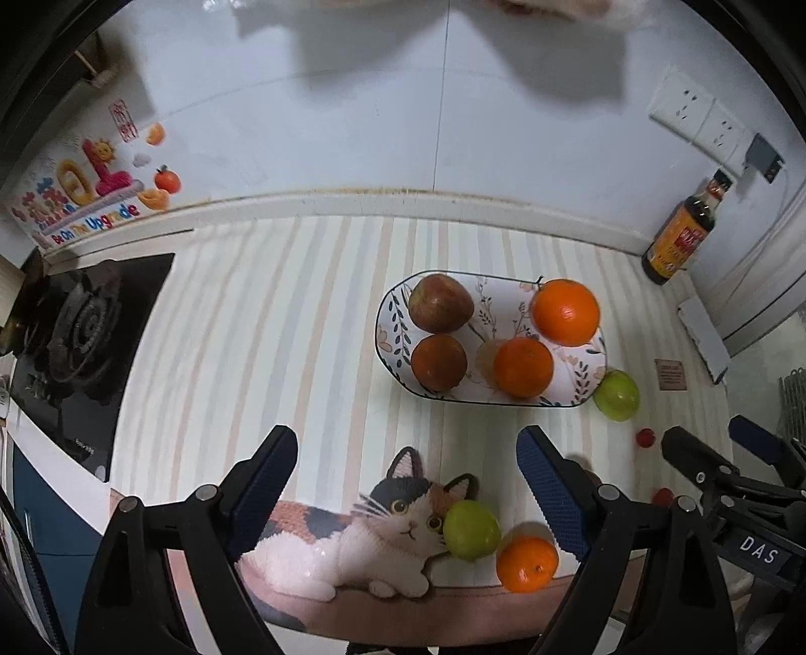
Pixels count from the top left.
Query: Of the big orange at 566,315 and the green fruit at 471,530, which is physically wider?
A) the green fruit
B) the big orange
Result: B
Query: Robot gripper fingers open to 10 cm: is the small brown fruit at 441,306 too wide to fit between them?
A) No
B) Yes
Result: A
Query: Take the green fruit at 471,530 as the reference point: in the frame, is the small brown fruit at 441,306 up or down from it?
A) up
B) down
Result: A
